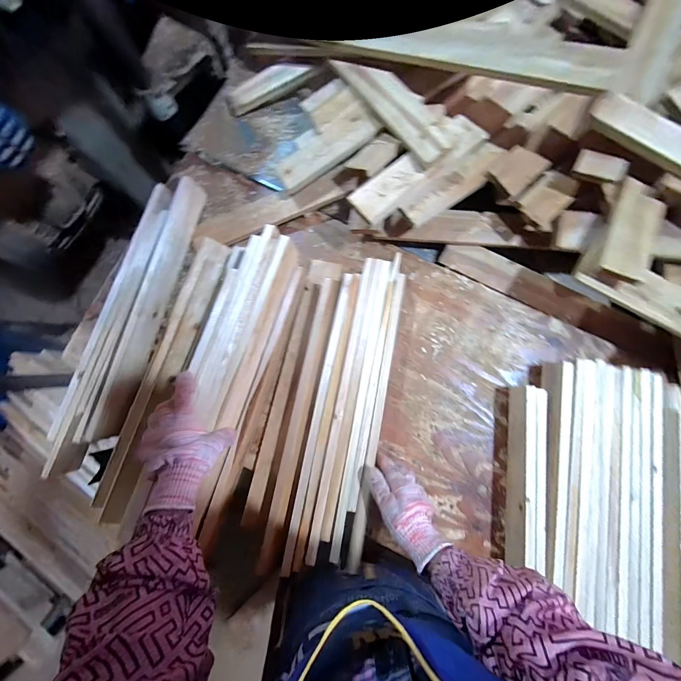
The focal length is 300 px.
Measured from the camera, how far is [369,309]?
527 mm

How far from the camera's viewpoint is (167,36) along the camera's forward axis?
2.053 ft

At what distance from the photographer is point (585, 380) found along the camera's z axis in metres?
0.492

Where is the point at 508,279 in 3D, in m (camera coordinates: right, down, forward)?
(0.325, -0.119, 0.584)

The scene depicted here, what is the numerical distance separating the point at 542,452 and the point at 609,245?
12.93 inches

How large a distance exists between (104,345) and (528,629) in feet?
2.315

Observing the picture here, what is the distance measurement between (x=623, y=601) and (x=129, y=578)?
664 millimetres

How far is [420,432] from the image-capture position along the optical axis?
1.794 feet

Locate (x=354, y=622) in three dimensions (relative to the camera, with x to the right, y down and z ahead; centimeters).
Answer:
(1.3, 25.8, 27.6)

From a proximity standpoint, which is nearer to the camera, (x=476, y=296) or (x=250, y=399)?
(x=250, y=399)

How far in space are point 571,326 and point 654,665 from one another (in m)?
0.467

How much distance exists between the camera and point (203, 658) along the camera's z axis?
0.282 meters

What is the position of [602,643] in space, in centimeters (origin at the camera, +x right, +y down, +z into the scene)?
(23.0, 26.6, 26.5)

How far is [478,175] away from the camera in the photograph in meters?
0.527

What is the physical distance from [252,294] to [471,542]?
0.550 metres

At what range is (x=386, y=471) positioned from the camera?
1.621 feet

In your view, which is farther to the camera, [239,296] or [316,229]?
[316,229]

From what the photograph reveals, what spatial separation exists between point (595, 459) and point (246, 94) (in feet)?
3.205

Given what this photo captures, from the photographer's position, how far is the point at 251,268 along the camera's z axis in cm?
47.6

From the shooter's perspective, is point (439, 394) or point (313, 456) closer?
point (313, 456)

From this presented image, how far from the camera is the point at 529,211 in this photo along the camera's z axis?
50.7 centimetres
